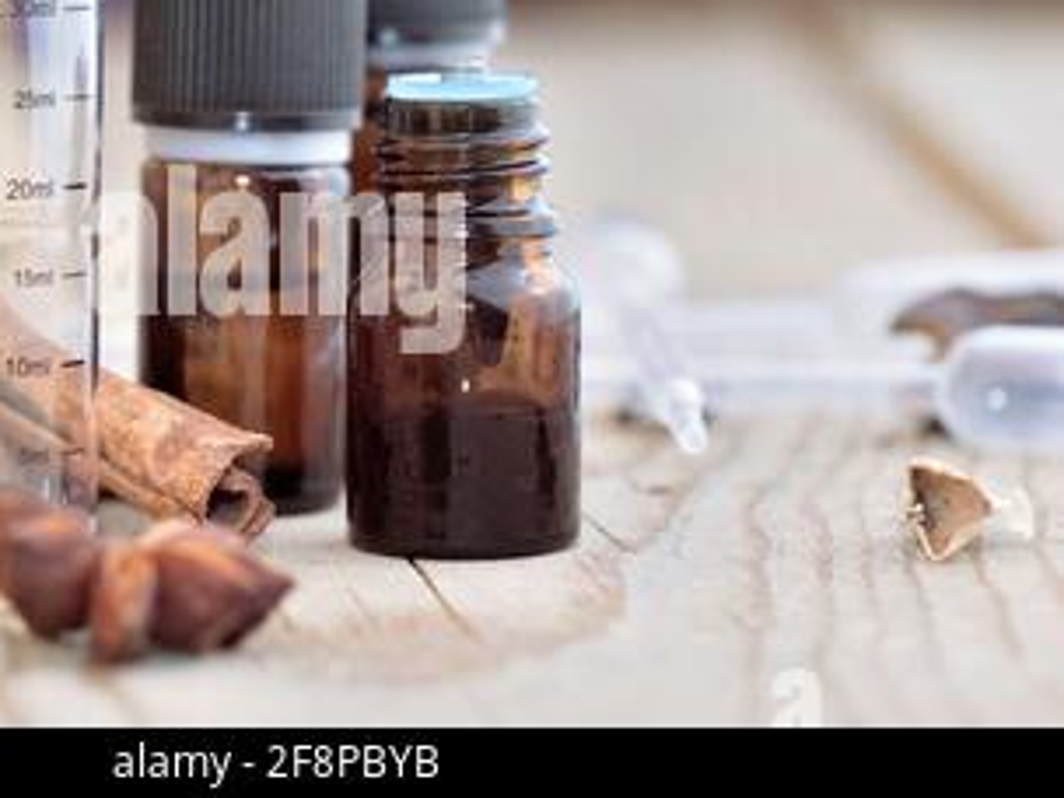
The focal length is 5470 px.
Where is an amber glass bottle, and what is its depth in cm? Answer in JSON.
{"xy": [253, 173], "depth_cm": 54.2}
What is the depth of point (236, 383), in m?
0.548
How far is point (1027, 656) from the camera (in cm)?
48.8
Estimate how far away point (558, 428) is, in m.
0.524
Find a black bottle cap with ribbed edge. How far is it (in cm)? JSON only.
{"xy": [250, 19], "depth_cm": 54.1}
